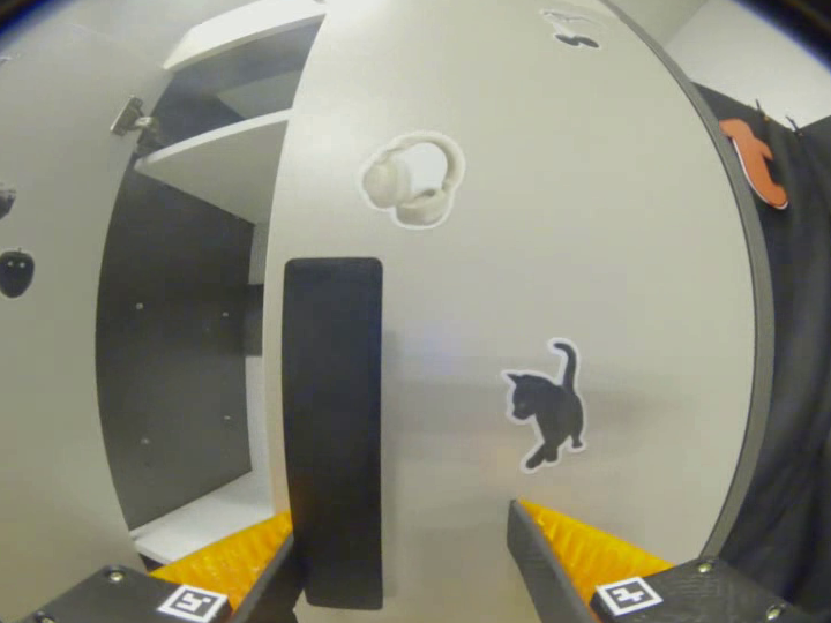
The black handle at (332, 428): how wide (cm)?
About 3.1 centimeters, judging by the image.
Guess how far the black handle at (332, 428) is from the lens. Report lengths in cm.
Close to 11.4 centimeters.
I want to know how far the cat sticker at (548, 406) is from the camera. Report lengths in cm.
Its depth is about 14.0 centimeters.
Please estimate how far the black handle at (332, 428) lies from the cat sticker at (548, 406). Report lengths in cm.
About 8.5 centimeters apart.
